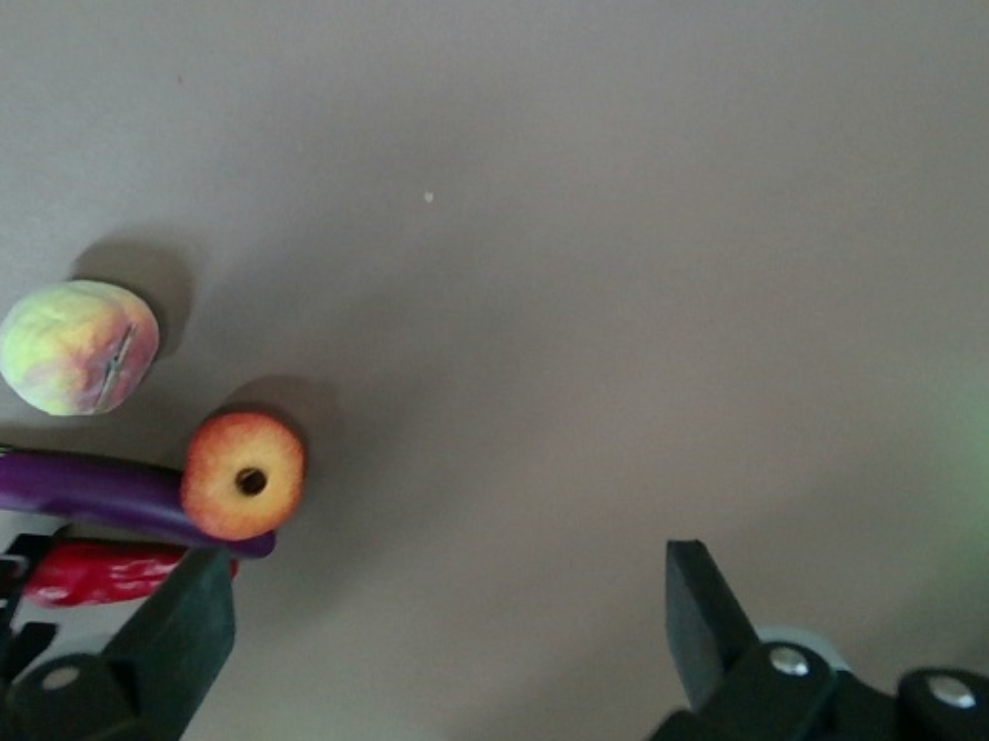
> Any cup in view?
No.
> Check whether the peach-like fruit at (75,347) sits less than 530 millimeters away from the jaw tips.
Yes.
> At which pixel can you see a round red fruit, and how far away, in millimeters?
(241,475), 422 millimeters
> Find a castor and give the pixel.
I can't spot any castor.
